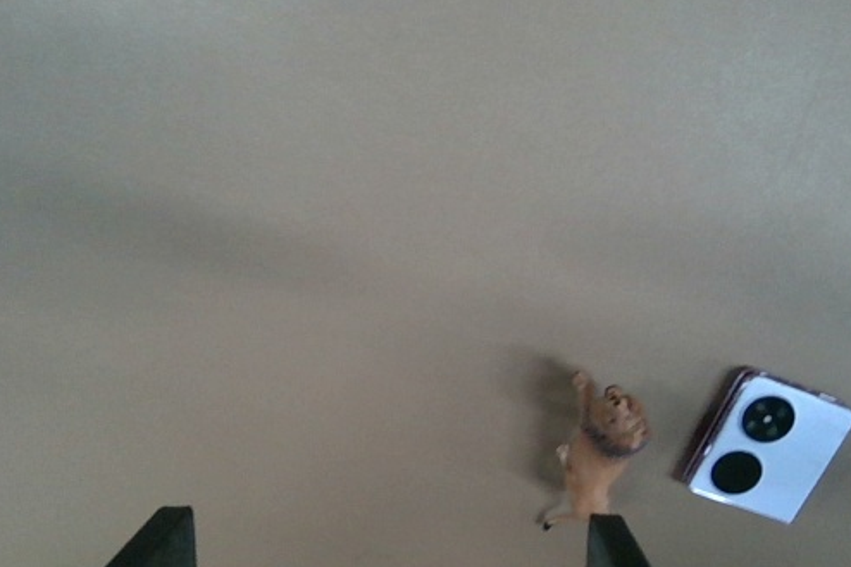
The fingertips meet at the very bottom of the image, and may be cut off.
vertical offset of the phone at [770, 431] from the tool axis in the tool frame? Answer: down 0.038 m
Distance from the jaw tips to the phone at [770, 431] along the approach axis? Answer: 0.234 m
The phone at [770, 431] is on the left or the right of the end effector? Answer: right
